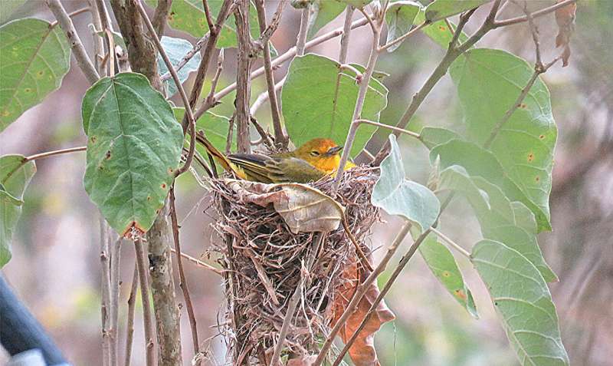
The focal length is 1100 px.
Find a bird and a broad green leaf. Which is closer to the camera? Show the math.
Bird: pixel (286, 163), depth ≈ 89.7 cm
Broad green leaf: pixel (523, 126), depth ≈ 68.0 cm
Comparison: 68.0 < 89.7
Answer: broad green leaf
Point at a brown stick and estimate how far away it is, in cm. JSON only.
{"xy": [181, 273], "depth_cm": 69.8}
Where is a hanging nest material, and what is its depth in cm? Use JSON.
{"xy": [285, 267], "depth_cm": 71.3}
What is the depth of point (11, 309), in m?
0.655
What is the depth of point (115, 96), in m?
0.622
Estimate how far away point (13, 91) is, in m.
0.732
